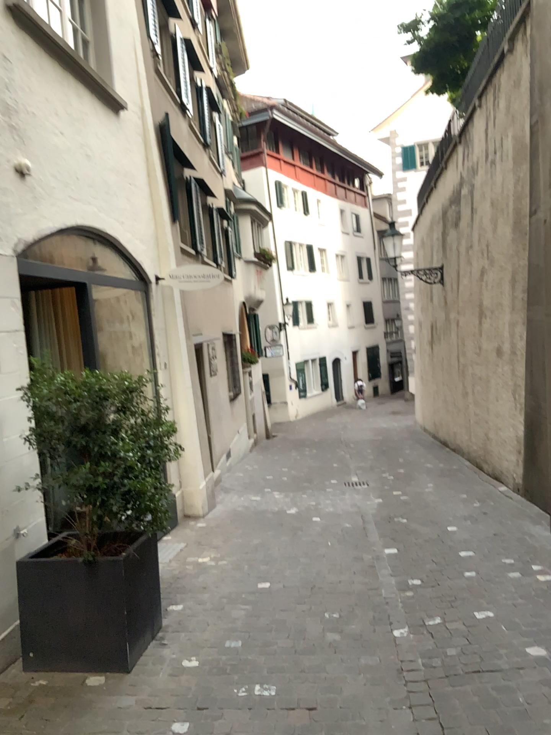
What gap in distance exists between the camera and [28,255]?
4.02 m

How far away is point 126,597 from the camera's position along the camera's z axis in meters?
3.40

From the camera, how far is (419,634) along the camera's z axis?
3480 mm

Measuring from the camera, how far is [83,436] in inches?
132

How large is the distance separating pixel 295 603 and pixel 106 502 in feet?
5.03

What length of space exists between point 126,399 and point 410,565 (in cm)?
253

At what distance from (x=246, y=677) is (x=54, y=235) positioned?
315 cm

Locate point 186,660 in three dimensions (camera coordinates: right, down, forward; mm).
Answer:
(-486, 1590, 3320)

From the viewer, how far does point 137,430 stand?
354 centimetres

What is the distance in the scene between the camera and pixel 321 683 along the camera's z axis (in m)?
3.02

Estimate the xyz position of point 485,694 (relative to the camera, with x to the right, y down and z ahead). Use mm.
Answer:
(942, 1489, 2785)

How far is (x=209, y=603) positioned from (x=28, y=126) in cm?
339

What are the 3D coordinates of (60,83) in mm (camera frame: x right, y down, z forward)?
(-1659, -2162, 4723)

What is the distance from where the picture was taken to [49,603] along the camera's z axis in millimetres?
3309

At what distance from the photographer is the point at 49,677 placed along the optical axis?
3.24 m

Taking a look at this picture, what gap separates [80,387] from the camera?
3.26 meters
